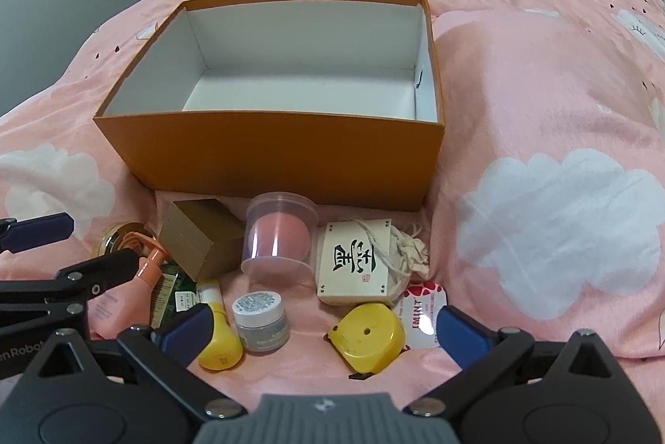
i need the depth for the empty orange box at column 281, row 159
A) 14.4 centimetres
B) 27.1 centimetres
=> B)
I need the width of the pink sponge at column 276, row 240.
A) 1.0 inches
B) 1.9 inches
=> B)
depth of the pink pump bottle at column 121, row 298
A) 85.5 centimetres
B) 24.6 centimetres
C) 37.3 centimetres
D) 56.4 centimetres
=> B)
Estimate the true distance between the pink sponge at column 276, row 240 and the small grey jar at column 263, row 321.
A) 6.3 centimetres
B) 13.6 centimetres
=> A)
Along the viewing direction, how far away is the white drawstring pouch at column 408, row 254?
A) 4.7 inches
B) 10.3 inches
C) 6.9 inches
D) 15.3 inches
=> B)
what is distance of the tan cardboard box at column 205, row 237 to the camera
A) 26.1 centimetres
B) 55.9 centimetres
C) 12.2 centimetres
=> A)
